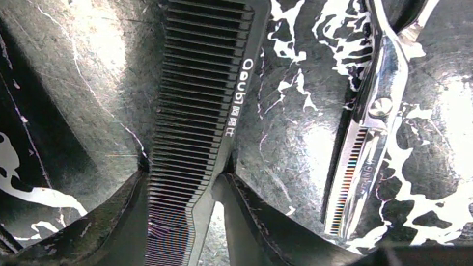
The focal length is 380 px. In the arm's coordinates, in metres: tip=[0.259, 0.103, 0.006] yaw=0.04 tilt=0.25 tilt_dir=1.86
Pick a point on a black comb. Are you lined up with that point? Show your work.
Black comb: pixel (215, 28)
Going straight down, the gripper lands at: (185, 179)
Offset right in the image ~ 0.010 m
Offset up in the image ~ 0.063 m
Image right, in the arm's axes = (cos(yaw), sin(yaw)) = (cos(0.04), sin(0.04)) = (0.999, 0.040)
Image up, in the arm's axes = (-sin(yaw), cos(yaw)) = (-0.040, 0.999)
Move = offset right * image right + offset up * image up = 0.010 * (0.999, 0.040) + 0.063 * (-0.040, 0.999) = (0.007, 0.063) m
Goal = tip + move = (0.259, 0.103) + (0.007, 0.063) = (0.266, 0.166) m
Length of the move = sqrt(0.007**2 + 0.063**2) = 0.063 m
Lined up (within 0.02 m)? 0.063 >= 0.02, so no
